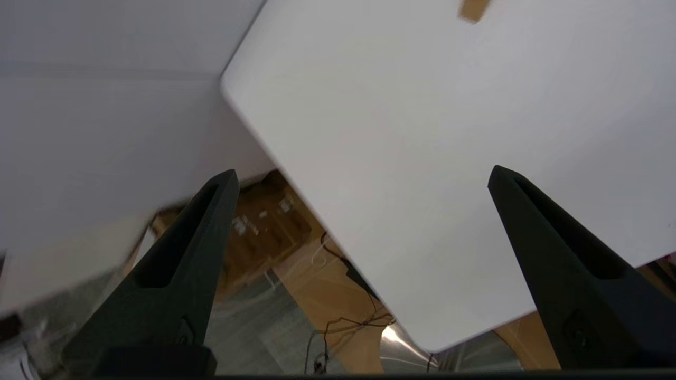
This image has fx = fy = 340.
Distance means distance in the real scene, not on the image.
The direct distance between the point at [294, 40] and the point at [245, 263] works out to 84.8cm.
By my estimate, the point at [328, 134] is 54.4cm from the camera.
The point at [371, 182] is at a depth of 52.8cm.
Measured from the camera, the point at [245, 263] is 118.0cm away.
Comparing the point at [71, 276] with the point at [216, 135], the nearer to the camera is the point at [216, 135].
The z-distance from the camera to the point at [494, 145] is 42.9cm.
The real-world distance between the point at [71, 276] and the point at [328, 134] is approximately 104.7cm.
